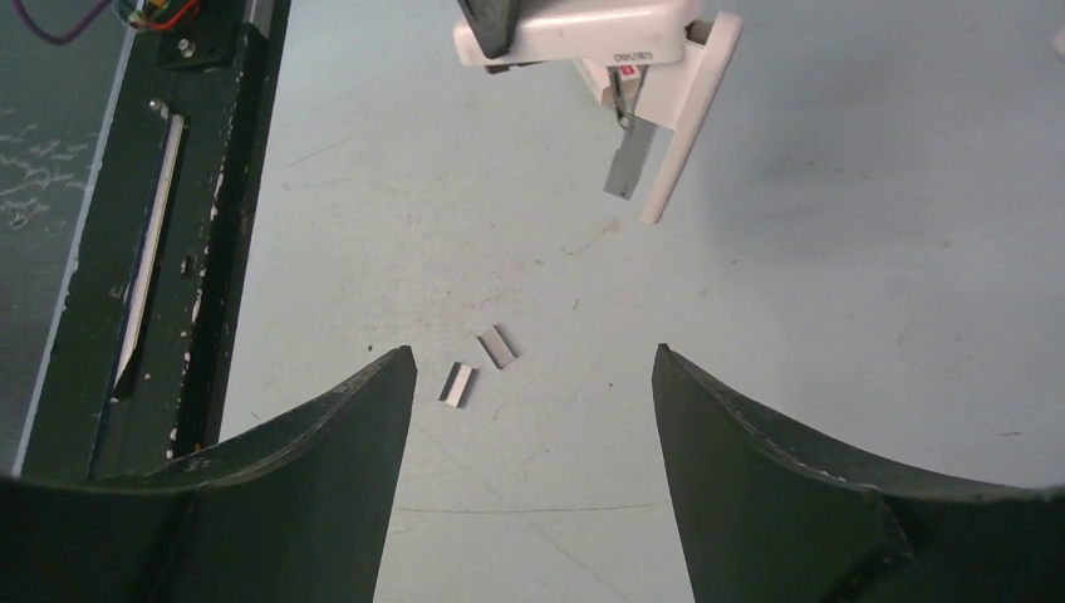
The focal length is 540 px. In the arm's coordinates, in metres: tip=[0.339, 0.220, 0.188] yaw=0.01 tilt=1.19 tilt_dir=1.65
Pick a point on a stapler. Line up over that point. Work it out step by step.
Stapler: at (644, 38)
Spot straight below the gripper: (587, 416)
Error right in the image ≈ 0.039 m
Error up in the image ≈ 0.121 m
Image right, in the arm's axes = (cos(yaw), sin(yaw)) = (cos(0.01), sin(0.01)) = (1.000, 0.010)
Image up, in the arm's axes = (-sin(yaw), cos(yaw)) = (-0.010, 1.000)
Move = error right × image right + error up × image up = 0.039 × (1.000, 0.010) + 0.121 × (-0.010, 1.000) = (0.038, 0.121) m
New position = tip + move = (0.339, 0.220) + (0.038, 0.121) = (0.377, 0.341) m
Distance to move = √(0.038² + 0.121²) = 0.127 m
Already lined up (within 0.02 m)? 0.127 ≥ 0.02, so no
